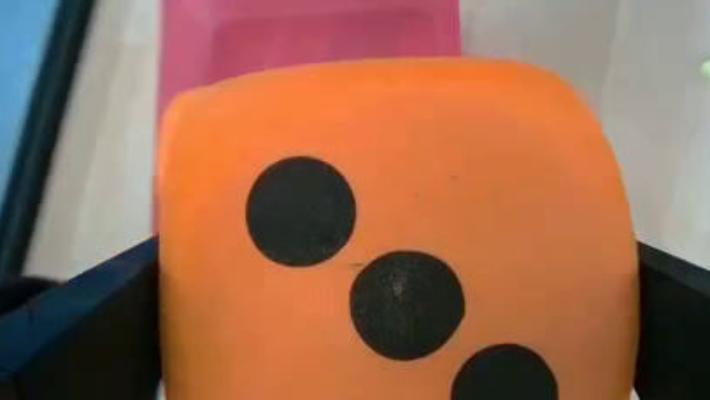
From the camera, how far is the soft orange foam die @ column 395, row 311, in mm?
It's roughly 88mm from the lens.
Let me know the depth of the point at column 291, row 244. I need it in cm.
8.6cm or so.
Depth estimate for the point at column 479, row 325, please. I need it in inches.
I'd say 3.5in.
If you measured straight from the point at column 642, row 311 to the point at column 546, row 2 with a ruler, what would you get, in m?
~0.356m
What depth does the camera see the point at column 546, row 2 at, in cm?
Around 39.9cm.
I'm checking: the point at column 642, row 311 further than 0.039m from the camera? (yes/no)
Yes.
